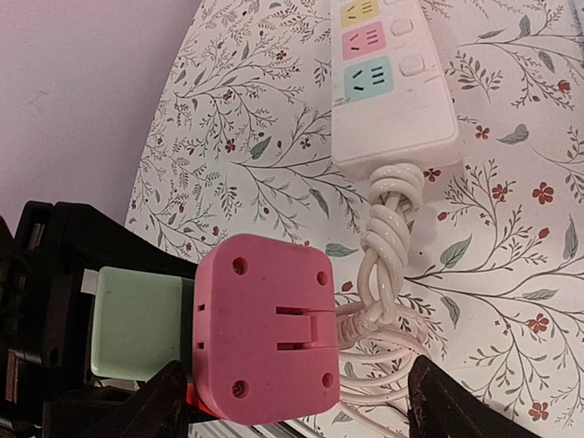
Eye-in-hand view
If a visual-servo error is the pale green plastic block @ column 142, row 314's pixel position minus the pink plug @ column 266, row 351's, does the x part of that error point left or right?
A) right
B) left
Answer:
B
Suppose the pale green plastic block @ column 142, row 314 is pushed on its left side, camera view. Does it slide toward the pink plug?
A) yes
B) no
Answer:
A
